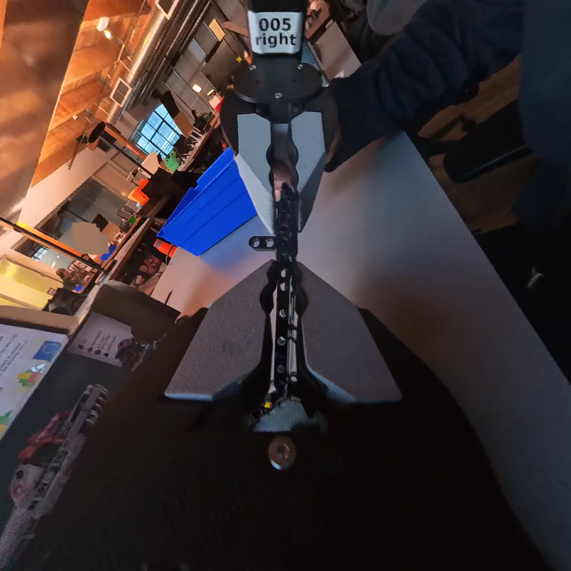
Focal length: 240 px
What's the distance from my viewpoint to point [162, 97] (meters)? 2.82
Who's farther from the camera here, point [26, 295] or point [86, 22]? point [26, 295]
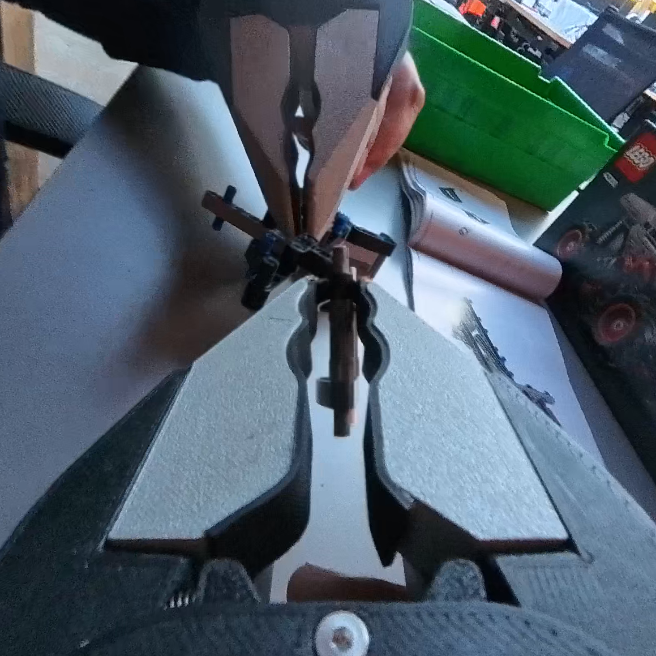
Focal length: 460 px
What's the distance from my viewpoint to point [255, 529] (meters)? 0.07
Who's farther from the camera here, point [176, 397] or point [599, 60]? point [599, 60]
